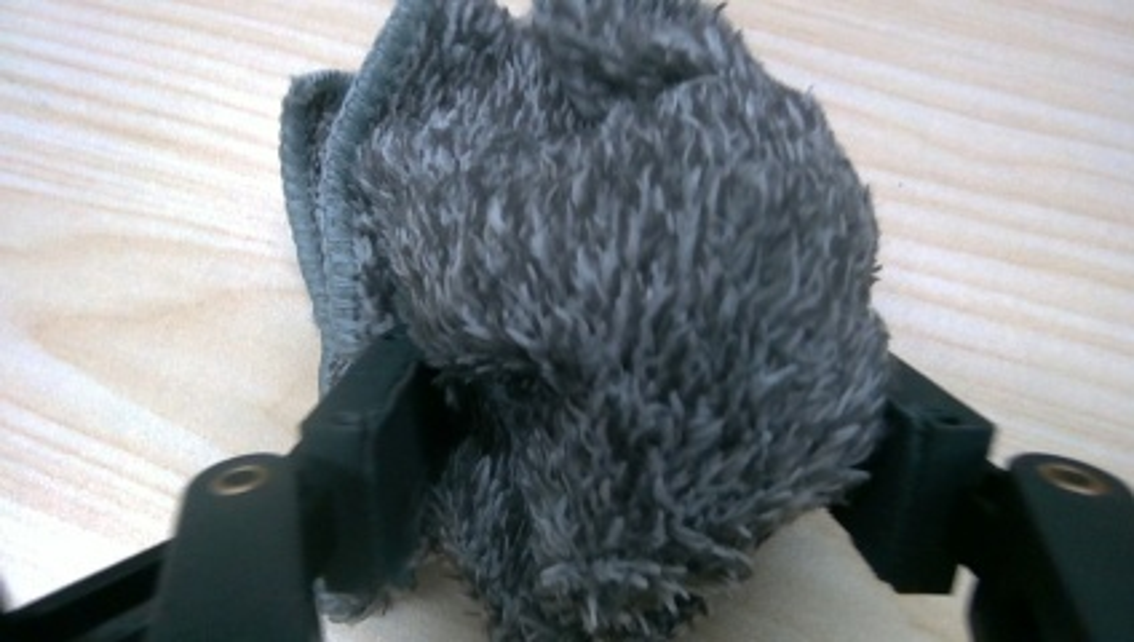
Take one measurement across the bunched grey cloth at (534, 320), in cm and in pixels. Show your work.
Physical size ≈ 8.4 cm
Edge pixels: (322, 338), (871, 292)
Size in the image = sqrt((871 - 322)^2 + (338 - 292)^2) = 551 px
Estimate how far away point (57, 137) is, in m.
0.15
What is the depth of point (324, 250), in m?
0.10
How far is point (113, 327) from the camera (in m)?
0.13
